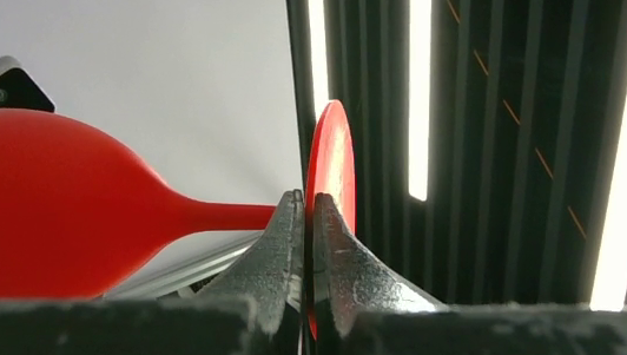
Who is nearer to the camera, point 370,173 or point 243,275? Use a full sentence. Answer: For point 370,173 versus point 243,275, closer to the camera is point 243,275.
How far does point 553,120 lie from the point of view of this shot? (Unit: feet) Use a full sentence. Answer: From where the picture was taken, point 553,120 is about 5.6 feet away.
What's the 3D distance point 370,173 to point 384,158? (Unit: feet) Use a full sentence. Answer: The direct distance between point 370,173 and point 384,158 works out to 0.4 feet.
Okay, point 414,142 versus point 574,81: which one's closer to the camera? Use a full sentence. Answer: In the comparison between point 414,142 and point 574,81, the closer to the camera is point 574,81.
When you look at this picture and think about how far things are from the camera, which would you say is nearer, point 285,178 or point 384,158? Use a full sentence. Answer: In this photo, of point 285,178 and point 384,158, the one closer to the camera is point 285,178.
